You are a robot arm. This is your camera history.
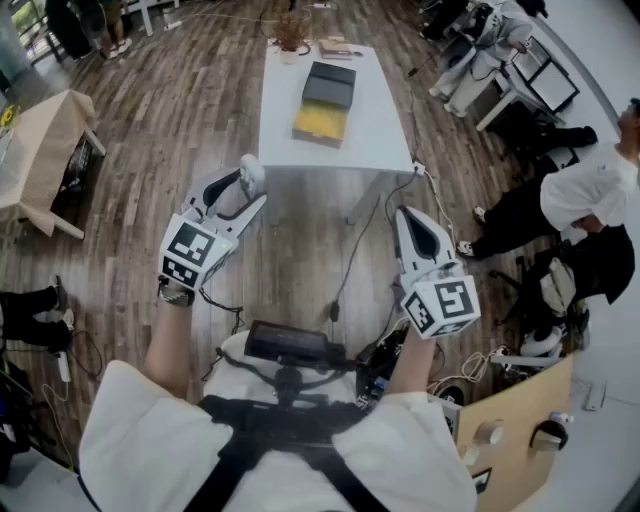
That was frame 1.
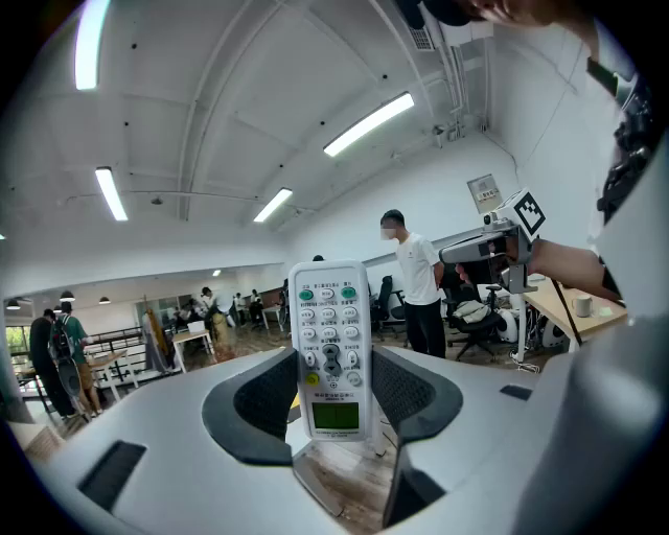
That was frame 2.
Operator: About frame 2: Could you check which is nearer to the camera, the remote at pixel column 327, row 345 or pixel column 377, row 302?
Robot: The remote at pixel column 327, row 345
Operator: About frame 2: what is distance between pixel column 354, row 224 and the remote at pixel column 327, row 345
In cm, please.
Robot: 349 cm
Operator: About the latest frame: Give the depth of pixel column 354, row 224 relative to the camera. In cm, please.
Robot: 339 cm
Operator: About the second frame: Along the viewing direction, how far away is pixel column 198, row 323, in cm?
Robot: 288 cm
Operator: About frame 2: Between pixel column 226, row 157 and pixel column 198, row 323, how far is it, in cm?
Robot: 349 cm
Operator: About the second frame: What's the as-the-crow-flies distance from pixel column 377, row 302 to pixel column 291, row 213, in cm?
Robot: 315 cm
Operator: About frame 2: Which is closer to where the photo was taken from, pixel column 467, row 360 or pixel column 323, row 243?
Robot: Pixel column 467, row 360
